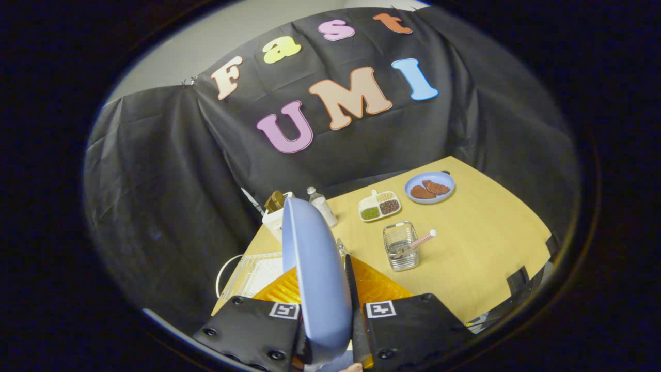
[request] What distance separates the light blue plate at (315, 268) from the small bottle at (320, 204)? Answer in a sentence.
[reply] In the real scene, the light blue plate at (315, 268) and the small bottle at (320, 204) are separated by 52.5 cm, point to point.
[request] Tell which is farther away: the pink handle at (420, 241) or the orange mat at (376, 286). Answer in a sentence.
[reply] From the camera's viewpoint, the farther of the pink handle at (420, 241) and the orange mat at (376, 286) is the pink handle.
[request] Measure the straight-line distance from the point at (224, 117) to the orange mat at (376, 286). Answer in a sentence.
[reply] The distance separating the point at (224, 117) and the orange mat at (376, 286) is roughly 125.7 cm.
